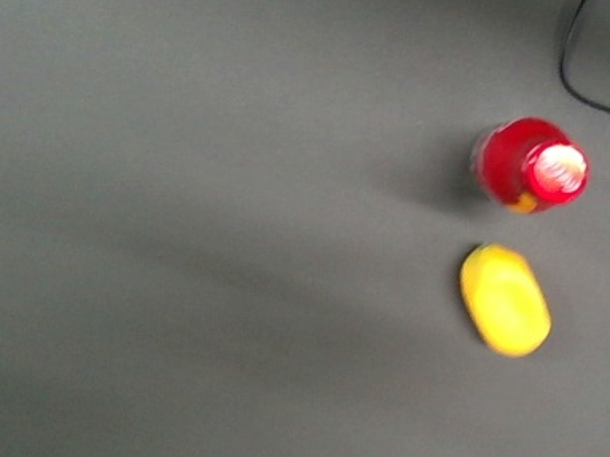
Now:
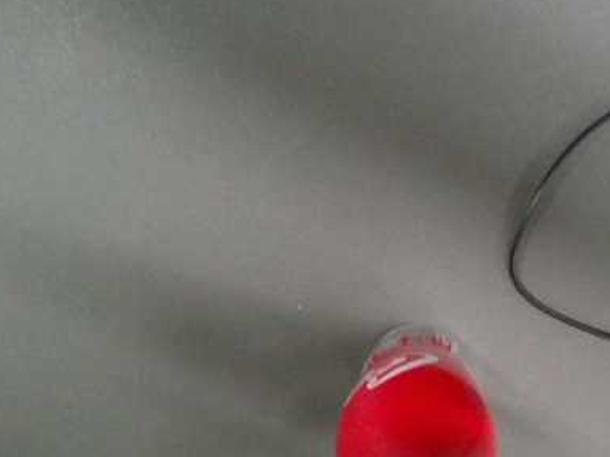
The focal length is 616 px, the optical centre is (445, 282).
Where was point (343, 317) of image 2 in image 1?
[448, 124]
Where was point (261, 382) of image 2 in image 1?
[398, 177]
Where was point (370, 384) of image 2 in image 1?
[502, 126]
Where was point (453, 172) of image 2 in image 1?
[513, 9]
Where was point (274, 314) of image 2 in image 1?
[401, 128]
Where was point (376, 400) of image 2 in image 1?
[511, 128]
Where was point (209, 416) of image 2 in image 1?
[366, 205]
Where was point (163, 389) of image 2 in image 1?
[332, 190]
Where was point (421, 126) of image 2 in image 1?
out of view
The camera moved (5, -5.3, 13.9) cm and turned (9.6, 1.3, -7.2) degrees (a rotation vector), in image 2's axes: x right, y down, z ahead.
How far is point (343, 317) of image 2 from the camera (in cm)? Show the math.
In image 1: (448, 124)
Lens distortion: small
Without the rotation = (448, 124) rotated by (-9.6, -1.3, 7.2) degrees = (447, 231)
Disparity in x = 447 − 343 = 104 px
Pixels from centre = 447 − 445 = 2 px
Depth = (focal length × move right − pixels from centre × move ahead) / disparity = (616 × 5 − 2 × 13.9) / 104 = (3080 − 27.8) / 104 = 3052.2 / 104 = 29.3 cm
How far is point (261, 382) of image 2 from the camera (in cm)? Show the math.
In image 1: (398, 177)
Lens distortion: small
Without the rotation = (398, 177) rotated by (-9.6, -1.3, 7.2) degrees = (392, 275)
Disparity in x = 392 − 261 = 131 px
Pixels from centre = 392 − 445 = -53 px
Depth = (focal length × move right − pixels from centre × move ahead) / disparity = (616 × 5 − (-53) × 13.9) / 131 = (3080 − (-736.7)) / 131 = 3816.7 / 131 = 29.1 cm
